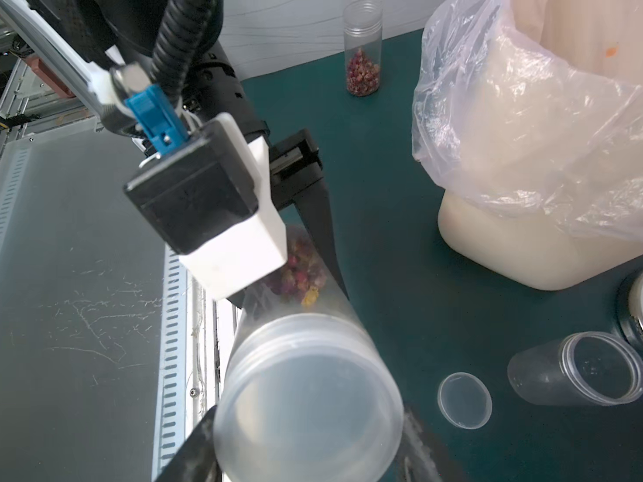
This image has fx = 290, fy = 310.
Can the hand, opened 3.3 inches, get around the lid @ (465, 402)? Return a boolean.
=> true
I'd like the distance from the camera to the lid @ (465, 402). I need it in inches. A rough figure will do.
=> 13 inches
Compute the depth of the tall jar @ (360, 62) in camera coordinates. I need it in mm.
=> 515 millimetres
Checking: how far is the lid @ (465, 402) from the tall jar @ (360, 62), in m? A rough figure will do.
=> 0.51 metres
